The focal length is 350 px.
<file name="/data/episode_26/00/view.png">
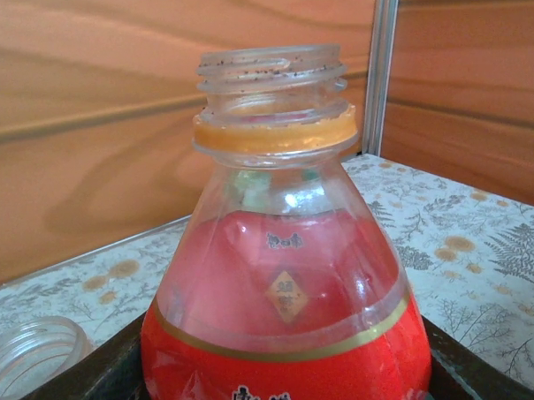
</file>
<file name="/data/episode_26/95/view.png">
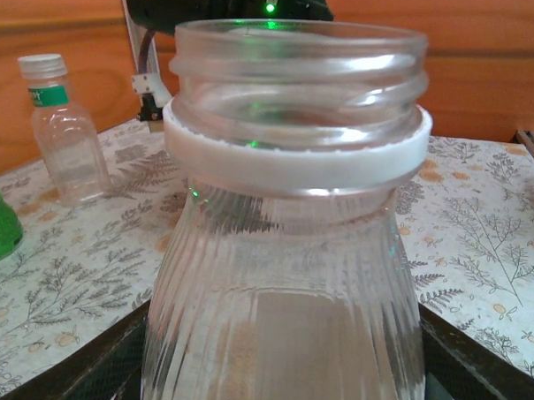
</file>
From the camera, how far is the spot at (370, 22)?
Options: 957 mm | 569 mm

569 mm

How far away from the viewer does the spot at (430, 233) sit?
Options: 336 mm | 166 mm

336 mm

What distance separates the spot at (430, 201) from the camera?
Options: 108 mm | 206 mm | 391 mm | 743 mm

391 mm

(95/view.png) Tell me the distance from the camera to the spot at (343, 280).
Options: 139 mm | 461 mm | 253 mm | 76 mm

76 mm

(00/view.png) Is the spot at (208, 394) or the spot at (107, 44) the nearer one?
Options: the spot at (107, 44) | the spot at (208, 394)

the spot at (208, 394)

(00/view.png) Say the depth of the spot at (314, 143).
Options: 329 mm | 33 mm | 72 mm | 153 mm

72 mm

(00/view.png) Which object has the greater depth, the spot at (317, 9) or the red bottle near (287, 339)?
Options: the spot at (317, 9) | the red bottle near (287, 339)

the spot at (317, 9)

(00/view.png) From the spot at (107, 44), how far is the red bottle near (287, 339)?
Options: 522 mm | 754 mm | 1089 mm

522 mm

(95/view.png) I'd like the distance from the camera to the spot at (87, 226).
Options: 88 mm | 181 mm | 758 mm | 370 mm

370 mm

